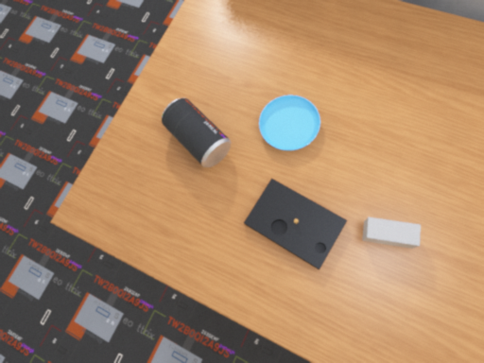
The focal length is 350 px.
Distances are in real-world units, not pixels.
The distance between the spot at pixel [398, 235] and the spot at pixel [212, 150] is 12.5 inches.
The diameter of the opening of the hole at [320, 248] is 0.7 inches.
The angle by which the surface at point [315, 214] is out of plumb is 90 degrees.
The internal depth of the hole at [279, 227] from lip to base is 0.5 inches.
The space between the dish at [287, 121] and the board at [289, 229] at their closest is 2.1 inches.
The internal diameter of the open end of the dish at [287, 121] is 4.1 inches.
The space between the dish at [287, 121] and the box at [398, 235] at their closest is 6.2 inches.
